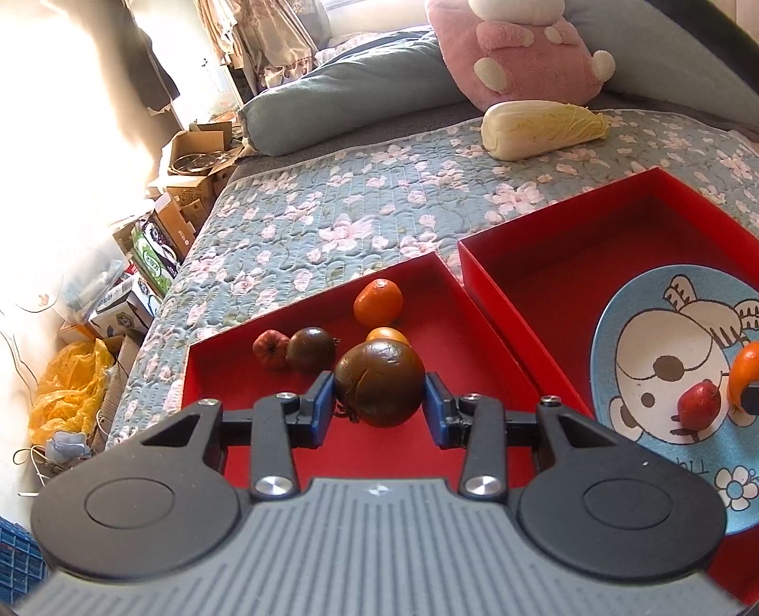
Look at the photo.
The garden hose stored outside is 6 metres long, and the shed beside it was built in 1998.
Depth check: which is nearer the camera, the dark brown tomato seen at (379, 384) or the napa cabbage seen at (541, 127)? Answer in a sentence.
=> That's the dark brown tomato.
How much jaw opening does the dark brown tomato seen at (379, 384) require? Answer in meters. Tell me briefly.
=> 0.036 meters wide.
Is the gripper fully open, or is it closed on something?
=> Closed on something.
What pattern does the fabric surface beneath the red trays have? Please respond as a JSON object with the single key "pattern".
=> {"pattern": "floral"}
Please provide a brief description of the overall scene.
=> A gripper holds a dark brown, round object above a red tray containing several fruit-like items, and a second red tray to the right holds a blue plate with a cartoon design. The trays rest on a flowered cover, with a pale cabbage, a pink plush toy and grey cushions behind them. Cardboard boxes and a yellow plastic bag are along the left side of the room.
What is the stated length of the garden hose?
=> The garden hose is 6 metres long.
